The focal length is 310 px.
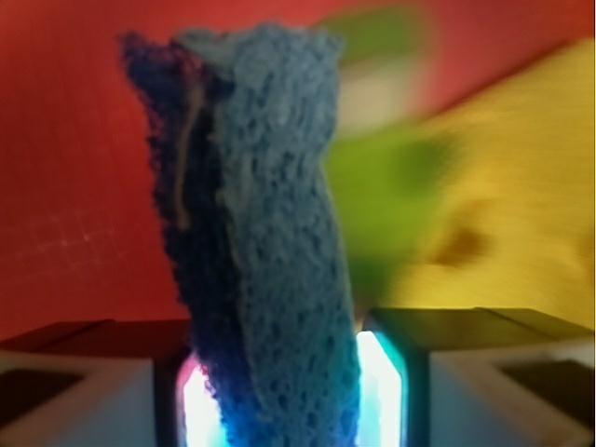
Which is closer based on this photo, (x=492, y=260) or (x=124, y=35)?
(x=124, y=35)

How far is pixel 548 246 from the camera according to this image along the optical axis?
101 millimetres

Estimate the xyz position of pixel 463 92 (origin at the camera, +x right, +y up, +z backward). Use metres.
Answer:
(0.058, 0.044, -0.096)

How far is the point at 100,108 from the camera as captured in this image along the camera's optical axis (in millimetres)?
87

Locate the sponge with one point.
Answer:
[270,233]

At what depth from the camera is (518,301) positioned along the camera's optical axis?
0.107 m

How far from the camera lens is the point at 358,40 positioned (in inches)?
3.53

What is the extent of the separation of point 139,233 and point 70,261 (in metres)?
0.025

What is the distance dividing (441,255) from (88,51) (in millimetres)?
128

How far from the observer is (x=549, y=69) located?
3.47 inches

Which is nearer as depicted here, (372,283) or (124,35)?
(124,35)

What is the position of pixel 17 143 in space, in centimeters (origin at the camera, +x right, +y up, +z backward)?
(-8.1, 2.6, -8.6)

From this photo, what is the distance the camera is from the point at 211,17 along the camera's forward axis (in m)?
0.085

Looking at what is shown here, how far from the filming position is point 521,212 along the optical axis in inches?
3.89

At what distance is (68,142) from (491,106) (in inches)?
5.20

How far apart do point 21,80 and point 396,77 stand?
0.372 ft

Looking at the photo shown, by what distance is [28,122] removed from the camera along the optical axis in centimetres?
8.6
